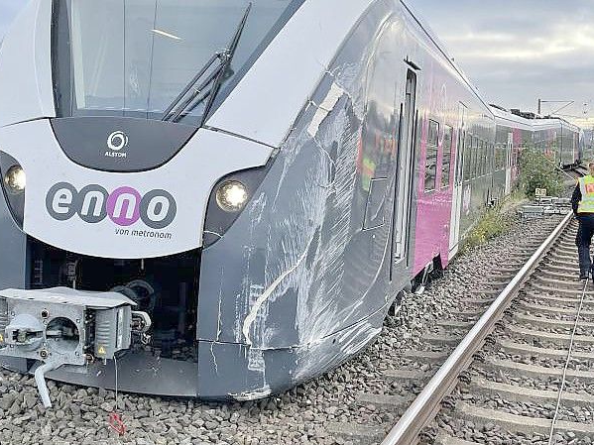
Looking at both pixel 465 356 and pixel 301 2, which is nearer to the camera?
pixel 301 2

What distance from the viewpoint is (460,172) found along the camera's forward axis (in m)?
10.6

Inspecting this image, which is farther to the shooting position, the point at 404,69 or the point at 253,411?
the point at 404,69

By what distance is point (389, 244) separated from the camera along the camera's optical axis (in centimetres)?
579

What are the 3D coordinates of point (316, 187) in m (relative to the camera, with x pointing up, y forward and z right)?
(0.20, 4.45, 0.11)

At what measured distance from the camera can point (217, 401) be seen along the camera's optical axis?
4715mm

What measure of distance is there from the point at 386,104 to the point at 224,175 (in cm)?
156

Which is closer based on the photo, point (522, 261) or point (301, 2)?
point (301, 2)

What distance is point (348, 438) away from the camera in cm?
450

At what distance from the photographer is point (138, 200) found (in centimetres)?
436

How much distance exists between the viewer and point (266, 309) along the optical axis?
431cm

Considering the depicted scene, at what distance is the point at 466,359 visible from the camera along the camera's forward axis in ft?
19.5

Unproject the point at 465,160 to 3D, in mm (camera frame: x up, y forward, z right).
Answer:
(888, 11083, 2396)

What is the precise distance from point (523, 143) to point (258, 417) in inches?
839

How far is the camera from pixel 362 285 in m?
5.20

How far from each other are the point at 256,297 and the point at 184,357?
3.19 feet

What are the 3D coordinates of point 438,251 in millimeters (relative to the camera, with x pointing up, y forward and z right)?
(-333, 9034, 1641)

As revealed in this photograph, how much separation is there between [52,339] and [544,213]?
1767cm

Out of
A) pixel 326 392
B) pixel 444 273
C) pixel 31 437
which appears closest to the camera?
pixel 31 437

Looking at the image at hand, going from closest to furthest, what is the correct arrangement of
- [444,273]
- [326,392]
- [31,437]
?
[31,437] → [326,392] → [444,273]

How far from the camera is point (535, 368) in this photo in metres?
6.10

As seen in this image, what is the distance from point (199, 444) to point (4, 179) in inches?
76.2

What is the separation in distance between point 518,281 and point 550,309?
35.1 inches
